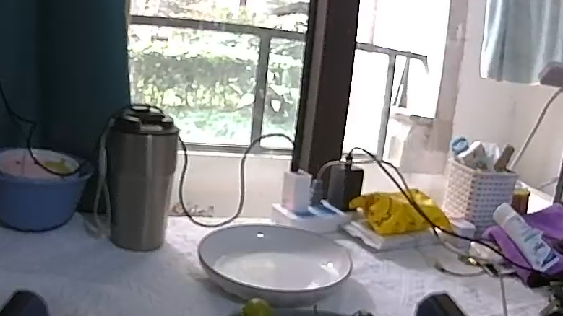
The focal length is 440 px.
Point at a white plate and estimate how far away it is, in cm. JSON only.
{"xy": [285, 265], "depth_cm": 52.6}
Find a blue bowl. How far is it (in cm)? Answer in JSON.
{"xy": [23, 203], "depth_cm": 50.2}
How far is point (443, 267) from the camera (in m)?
0.540
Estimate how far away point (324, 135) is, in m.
0.767
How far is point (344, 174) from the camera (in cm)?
66.8
